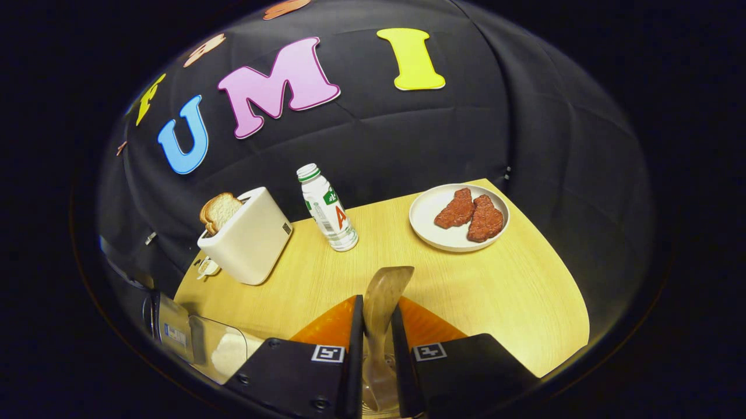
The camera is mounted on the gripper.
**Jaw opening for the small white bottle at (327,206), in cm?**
6.1cm

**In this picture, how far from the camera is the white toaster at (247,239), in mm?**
325mm

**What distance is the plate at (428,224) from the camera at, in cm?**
36.1cm

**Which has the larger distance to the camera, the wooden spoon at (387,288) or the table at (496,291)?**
the table

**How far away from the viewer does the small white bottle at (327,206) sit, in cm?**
32.1cm

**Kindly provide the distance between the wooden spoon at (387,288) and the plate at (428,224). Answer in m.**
0.272m

